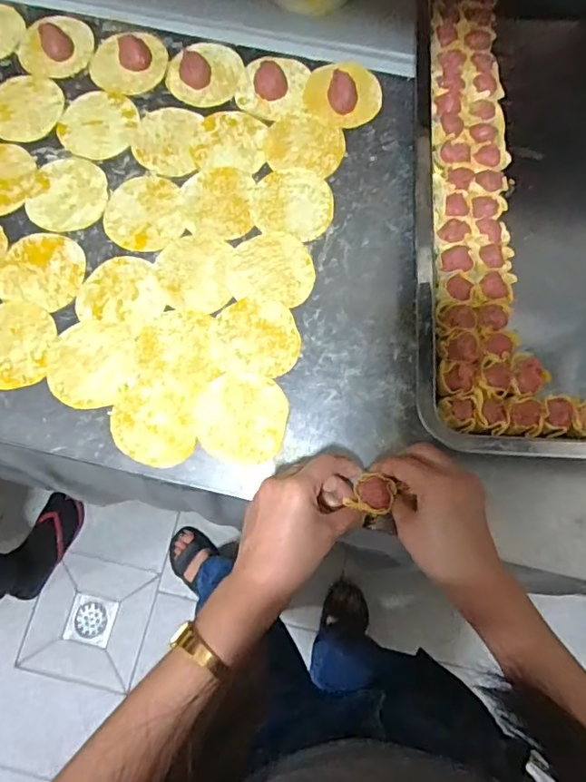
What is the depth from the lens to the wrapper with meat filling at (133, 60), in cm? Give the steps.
Edges: (90, 64), (167, 64)
True size across the line of sight ≈ 8.5 cm
Apparent size = 167 - 90 = 77 px
Focal length ≈ 550 px
Distance = focal length · true size / apparent size = 550 · 8.5 / 77 = 60.7 cm
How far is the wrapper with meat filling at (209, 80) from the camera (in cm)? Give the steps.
Edges: (166, 75), (243, 75)
True size across the line of sight ≈ 8.3 cm
Apparent size = 243 - 166 = 77 px
Distance = focal length · true size / apparent size = 550 · 8.3 / 77 = 59.3 cm
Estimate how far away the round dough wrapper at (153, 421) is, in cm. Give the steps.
Edges: (109, 425), (194, 425)
True size across the line of sight ≈ 7.7 cm
Apparent size = 194 - 109 = 85 px
Distance = focal length · true size / apparent size = 550 · 7.7 / 85 = 49.8 cm
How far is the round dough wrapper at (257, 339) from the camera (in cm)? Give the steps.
Edges: (212, 339), (301, 339)
True size across the line of sight ≈ 8.3 cm
Apparent size = 301 - 212 = 89 px
Distance = focal length · true size / apparent size = 550 · 8.3 / 89 = 51.3 cm
